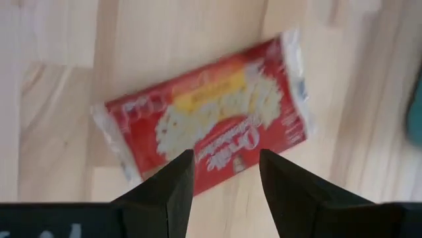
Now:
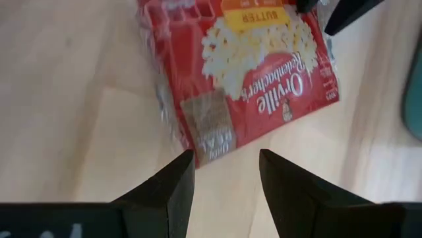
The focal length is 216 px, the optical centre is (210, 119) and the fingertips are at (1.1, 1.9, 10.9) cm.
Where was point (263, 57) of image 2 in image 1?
[212, 126]
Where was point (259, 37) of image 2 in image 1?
[208, 110]
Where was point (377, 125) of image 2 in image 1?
[373, 134]
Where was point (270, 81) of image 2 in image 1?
[219, 144]
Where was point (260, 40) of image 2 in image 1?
[209, 112]
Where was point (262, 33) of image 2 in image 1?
[212, 105]
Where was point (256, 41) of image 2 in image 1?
[206, 114]
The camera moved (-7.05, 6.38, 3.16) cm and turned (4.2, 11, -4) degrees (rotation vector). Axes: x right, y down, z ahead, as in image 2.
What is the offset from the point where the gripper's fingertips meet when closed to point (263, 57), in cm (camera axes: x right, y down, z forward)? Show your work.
Match in image 1: (212, 126)
Lens distortion: small
Corrected for the turn = (212, 126) rotated by (-4.2, -11, 4) degrees = (169, 141)
Disparity in x = 169 - 263 = -94 px
Pixels from centre = 169 - 210 = -41 px
Depth = (focal length × move right - pixels from centre × move ahead) / disparity = (216 × (-7.05) - (-41) × 3.16) / (-94) = (-1522.8 - (-129.56)) / (-94) = -1393.24 / (-94) = 14.8 cm
Right of the camera = (x - centre x) × depth / focal length = (263 - 210) × 14.8 / 216 = 3.6 cm
Down from the camera = (y - centre y) × depth / focal length = (57 - 119) × 14.8 / 216 = -4.2 cm
From the fingertips = (right, down, depth) - fingertips = (3.6, -4.2, 14.8) - (1.1, 1.9, 10.9) = (2.5, -6.1, 3.9) cm
Between the fingers? no
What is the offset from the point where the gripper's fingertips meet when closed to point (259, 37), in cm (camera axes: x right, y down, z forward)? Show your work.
Match in image 1: (208, 110)
Lens distortion: small
Corrected for the turn = (208, 110) rotated by (-4.2, -11, 4) degrees = (166, 124)
Disparity in x = 166 - 259 = -93 px
Pixels from centre = 166 - 210 = -44 px
Depth = (focal length × move right - pixels from centre × move ahead) / disparity = (216 × (-7.05) - (-44) × 3.16) / (-93) = (-1522.8 - (-139.04)) / (-93) = -1383.76 / (-93) = 14.9 cm
Right of the camera = (x - centre x) × depth / focal length = (259 - 210) × 14.9 / 216 = 3.4 cm
Down from the camera = (y - centre y) × depth / focal length = (37 - 119) × 14.9 / 216 = -5.7 cm
From the fingertips = (right, down, depth) - fingertips = (3.4, -5.7, 14.9) - (1.1, 1.9, 10.9) = (2.3, -7.6, 4.0) cm
Between the fingers? no
